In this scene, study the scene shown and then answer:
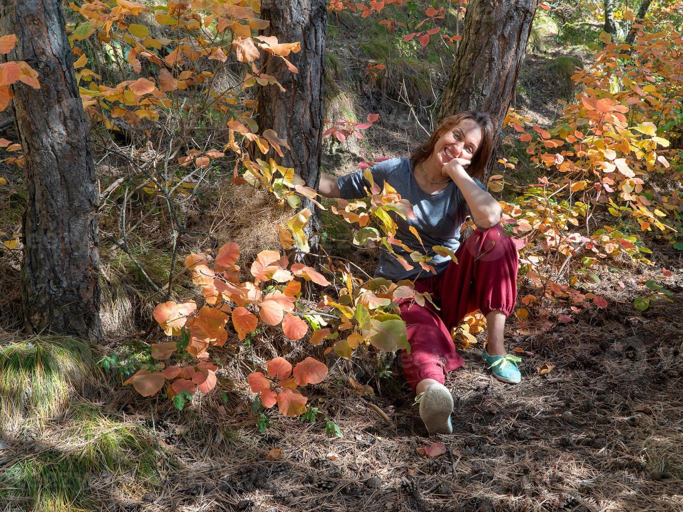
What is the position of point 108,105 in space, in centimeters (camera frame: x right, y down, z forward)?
(-119, -77, 245)

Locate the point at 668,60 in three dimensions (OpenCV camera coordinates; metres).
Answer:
(2.97, -1.78, 4.34)

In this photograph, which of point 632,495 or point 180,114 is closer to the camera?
point 632,495

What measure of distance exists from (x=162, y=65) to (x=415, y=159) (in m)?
1.46

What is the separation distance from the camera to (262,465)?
1.89 metres

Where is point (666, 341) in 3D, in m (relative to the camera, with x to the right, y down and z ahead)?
(1.85, 0.49, 2.71)

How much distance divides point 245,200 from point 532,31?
20.4 feet

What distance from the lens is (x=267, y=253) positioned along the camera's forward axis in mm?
1764

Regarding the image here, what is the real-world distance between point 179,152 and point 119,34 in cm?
74

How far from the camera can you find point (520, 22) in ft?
9.00

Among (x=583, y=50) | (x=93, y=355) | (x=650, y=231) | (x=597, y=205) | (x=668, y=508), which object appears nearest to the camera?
(x=668, y=508)

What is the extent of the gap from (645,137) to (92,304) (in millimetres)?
4080

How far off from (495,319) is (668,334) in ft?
3.72

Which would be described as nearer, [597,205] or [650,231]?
[650,231]

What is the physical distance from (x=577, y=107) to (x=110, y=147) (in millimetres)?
3041

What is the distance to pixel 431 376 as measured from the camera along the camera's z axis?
219cm

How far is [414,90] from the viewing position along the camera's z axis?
4.66 meters

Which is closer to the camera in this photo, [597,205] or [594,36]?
[597,205]

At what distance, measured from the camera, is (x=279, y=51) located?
188 cm

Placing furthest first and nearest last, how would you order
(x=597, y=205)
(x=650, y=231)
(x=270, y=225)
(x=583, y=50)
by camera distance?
(x=583, y=50) > (x=597, y=205) > (x=650, y=231) > (x=270, y=225)

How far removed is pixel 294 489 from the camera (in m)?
1.82

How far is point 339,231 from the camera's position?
298 centimetres

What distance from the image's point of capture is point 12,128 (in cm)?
278
